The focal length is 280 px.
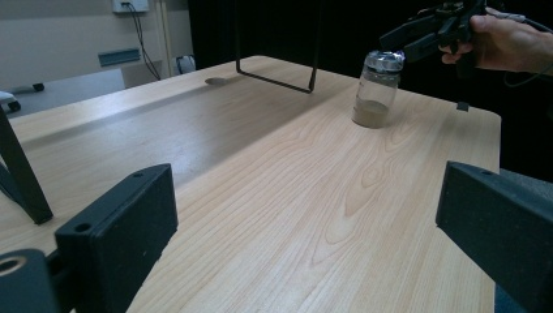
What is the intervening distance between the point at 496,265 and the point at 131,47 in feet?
6.03

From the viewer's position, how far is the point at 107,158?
0.40 metres

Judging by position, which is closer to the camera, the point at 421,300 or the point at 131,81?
the point at 421,300

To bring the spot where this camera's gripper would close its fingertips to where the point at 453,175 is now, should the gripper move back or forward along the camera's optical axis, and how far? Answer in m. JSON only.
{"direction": "back", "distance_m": 0.025}

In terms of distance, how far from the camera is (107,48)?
1480mm

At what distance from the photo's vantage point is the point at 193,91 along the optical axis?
63.7cm

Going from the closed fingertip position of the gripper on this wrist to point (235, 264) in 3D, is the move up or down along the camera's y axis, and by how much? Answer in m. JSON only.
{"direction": "down", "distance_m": 0.091}

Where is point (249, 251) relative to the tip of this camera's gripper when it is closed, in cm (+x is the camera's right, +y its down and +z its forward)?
(-3.6, 8.4, 16.4)

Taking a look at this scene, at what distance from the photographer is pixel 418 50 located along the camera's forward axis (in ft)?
1.46

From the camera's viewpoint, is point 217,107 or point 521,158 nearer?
point 217,107

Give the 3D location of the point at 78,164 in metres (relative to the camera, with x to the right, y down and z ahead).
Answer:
(-0.266, 0.010, 0.379)

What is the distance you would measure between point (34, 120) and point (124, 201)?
55.6cm

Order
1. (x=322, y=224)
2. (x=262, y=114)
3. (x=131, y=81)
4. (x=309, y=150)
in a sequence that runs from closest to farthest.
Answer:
1. (x=322, y=224)
2. (x=309, y=150)
3. (x=262, y=114)
4. (x=131, y=81)

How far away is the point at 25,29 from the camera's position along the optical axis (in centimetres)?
121.2

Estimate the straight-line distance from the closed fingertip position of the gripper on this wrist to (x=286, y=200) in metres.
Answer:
0.24

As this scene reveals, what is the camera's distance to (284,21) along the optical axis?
1401 mm

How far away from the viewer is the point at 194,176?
37.3cm

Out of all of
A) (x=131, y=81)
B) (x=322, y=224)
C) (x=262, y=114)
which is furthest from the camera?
(x=131, y=81)

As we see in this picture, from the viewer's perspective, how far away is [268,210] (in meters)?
0.33

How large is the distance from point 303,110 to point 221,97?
0.595 feet

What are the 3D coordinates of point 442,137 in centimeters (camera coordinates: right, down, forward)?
(30.1, -3.6, 51.2)

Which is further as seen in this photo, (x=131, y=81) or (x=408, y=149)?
(x=131, y=81)

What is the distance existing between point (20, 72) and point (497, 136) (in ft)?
5.76

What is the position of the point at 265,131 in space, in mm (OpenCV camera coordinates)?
(-20, -46, 496)

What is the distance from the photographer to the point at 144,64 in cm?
166.9

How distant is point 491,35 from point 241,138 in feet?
1.41

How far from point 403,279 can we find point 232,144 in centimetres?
29.8
